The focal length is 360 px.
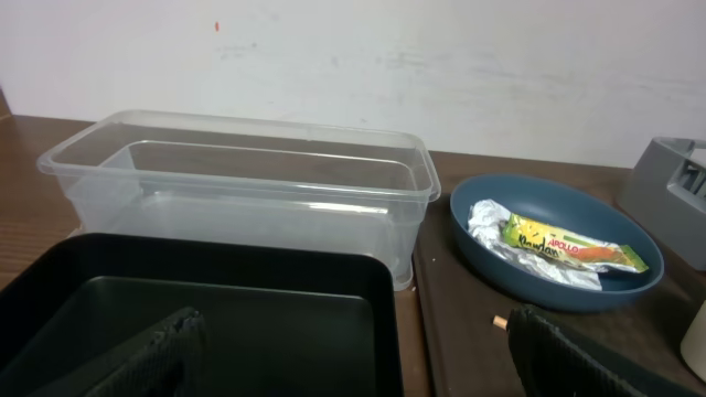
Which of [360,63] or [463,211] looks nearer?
[463,211]

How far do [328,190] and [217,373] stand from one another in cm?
14.8

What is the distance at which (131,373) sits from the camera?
66 millimetres

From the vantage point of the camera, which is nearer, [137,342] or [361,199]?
[137,342]

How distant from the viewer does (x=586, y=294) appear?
0.923ft

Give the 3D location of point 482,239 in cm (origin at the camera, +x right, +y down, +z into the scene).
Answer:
(12.8, 4.1, 36.1)

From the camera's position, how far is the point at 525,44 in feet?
1.771

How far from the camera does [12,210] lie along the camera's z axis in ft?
1.243

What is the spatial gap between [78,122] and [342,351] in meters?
0.603

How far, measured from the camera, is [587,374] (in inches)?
2.60

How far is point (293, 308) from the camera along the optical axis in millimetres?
297

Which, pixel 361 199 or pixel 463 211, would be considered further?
pixel 463 211

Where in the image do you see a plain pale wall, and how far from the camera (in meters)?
(442, 55), 0.548 meters

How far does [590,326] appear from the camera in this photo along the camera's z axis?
1.018 ft

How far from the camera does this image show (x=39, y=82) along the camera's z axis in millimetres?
567

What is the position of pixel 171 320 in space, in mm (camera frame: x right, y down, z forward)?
(-42, 28, 82)

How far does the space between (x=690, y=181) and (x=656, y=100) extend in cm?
23.3

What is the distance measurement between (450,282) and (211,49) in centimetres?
48.1
